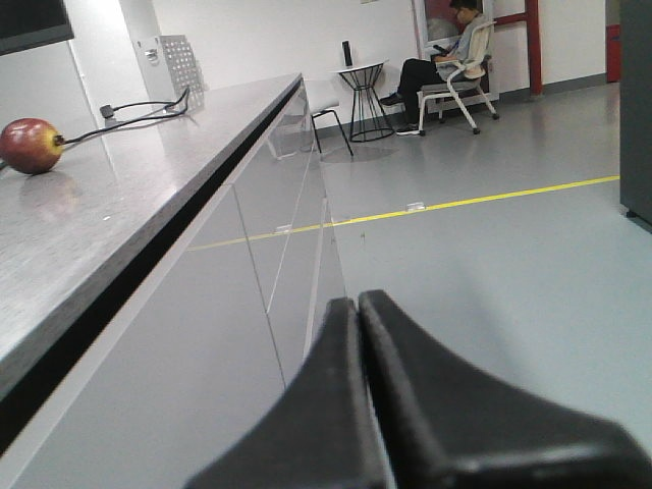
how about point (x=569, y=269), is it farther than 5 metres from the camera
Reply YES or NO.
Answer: NO
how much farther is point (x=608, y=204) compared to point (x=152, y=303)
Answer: 2.00 metres
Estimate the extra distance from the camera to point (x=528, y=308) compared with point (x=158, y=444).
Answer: 1.39 metres
